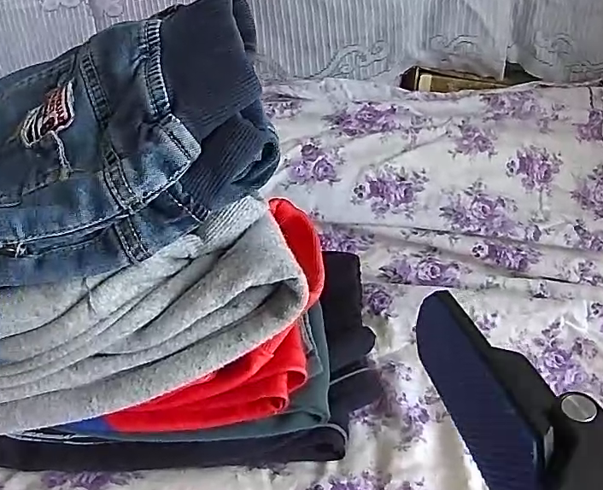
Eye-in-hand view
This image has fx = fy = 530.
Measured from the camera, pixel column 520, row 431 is 7.9 cm away.
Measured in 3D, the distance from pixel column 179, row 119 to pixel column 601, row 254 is 41.5 cm.
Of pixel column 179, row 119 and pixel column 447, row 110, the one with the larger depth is pixel column 447, row 110.
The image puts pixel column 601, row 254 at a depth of 44.2 cm.
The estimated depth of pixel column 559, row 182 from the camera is 49.6 cm.
